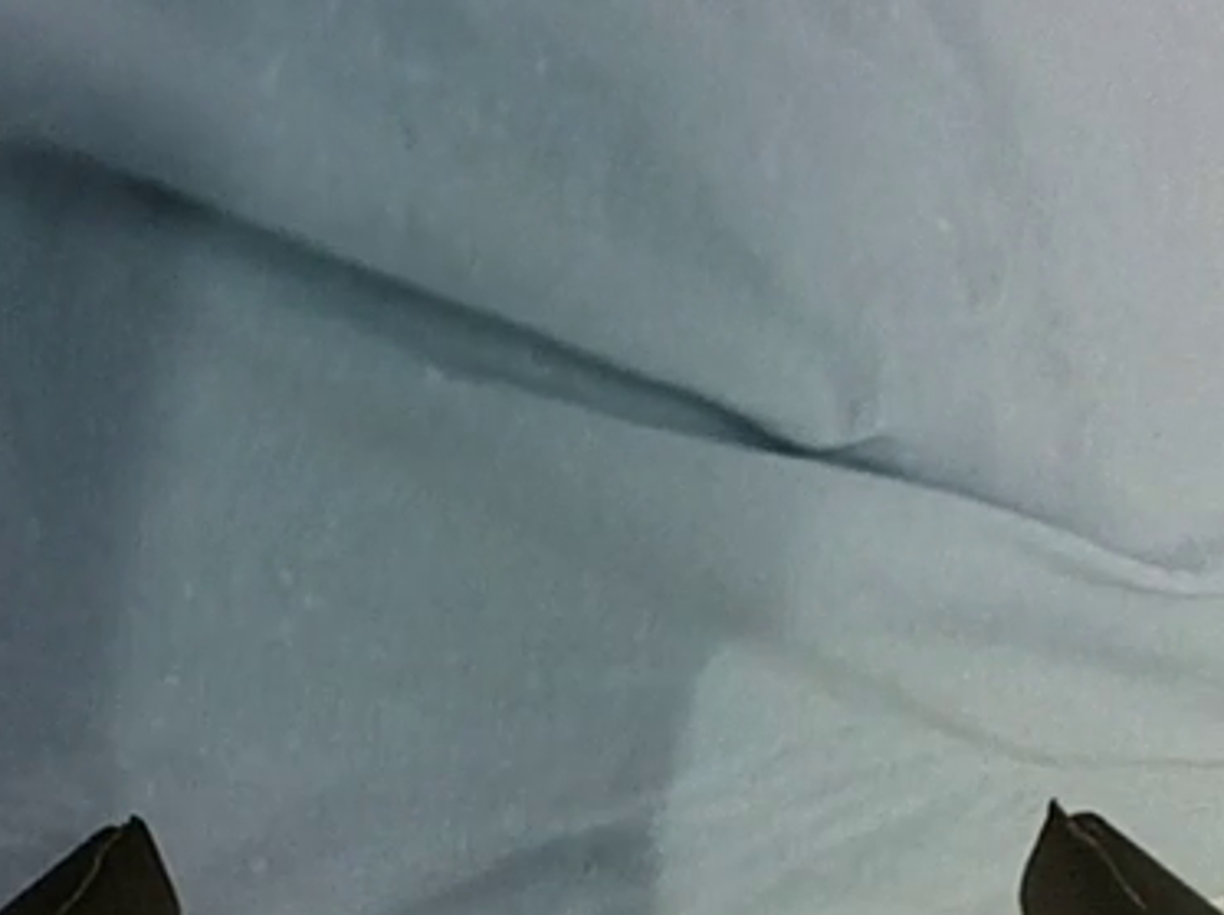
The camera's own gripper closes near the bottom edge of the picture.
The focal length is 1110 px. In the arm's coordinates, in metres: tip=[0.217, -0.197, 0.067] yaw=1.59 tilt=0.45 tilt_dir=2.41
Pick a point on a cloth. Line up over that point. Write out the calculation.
Cloth: pixel (710, 211)
Spot straight below the gripper: (466, 665)
Offset right in the image ~ 0.036 m
Offset up in the image ~ 0.061 m
Image right, in the arm's axes = (cos(yaw), sin(yaw)) = (cos(1.59), sin(1.59)) = (-0.019, 1.000)
Image up, in the arm's axes = (-sin(yaw), cos(yaw)) = (-1.000, -0.019)
Move = offset right * image right + offset up * image up = 0.036 * (-0.019, 1.000) + 0.061 * (-1.000, -0.019) = (-0.062, 0.035) m
Goal = tip + move = (0.217, -0.197) + (-0.062, 0.035) = (0.155, -0.162) m
Distance to move = sqrt((-0.062)**2 + 0.035**2) = 0.071 m
Lined up before the move (within 0.02 m)? 0.071 >= 0.02, so no
